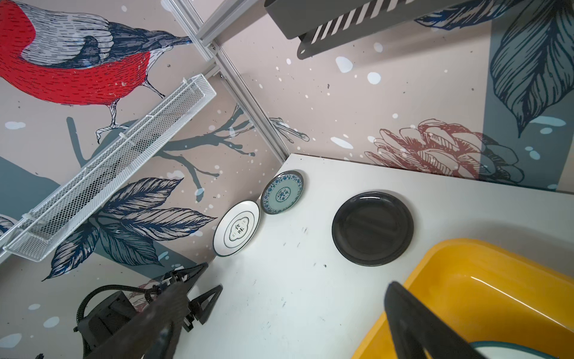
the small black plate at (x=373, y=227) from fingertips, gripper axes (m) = 0.174 right, then 0.175 down, then 0.256 forward
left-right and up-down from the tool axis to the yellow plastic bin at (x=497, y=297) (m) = 0.272 right, then 0.157 down
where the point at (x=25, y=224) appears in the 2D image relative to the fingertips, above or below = above
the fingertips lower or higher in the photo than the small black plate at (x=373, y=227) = lower
